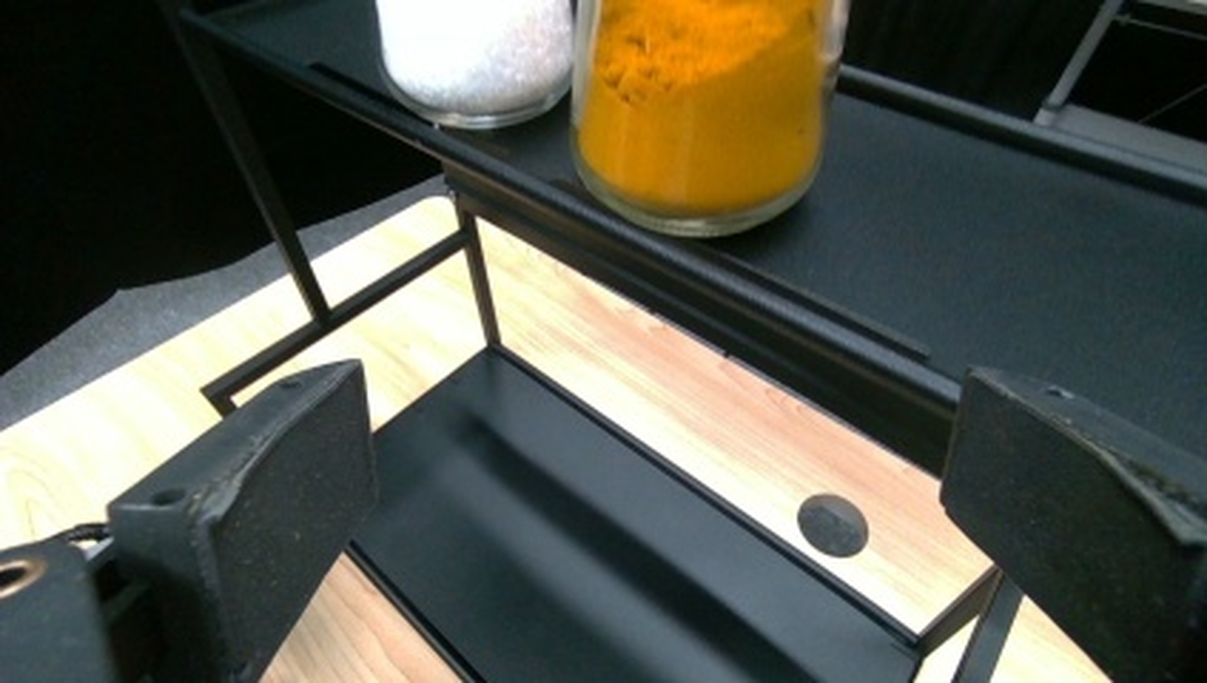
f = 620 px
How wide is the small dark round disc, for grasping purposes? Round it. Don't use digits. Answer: two inches
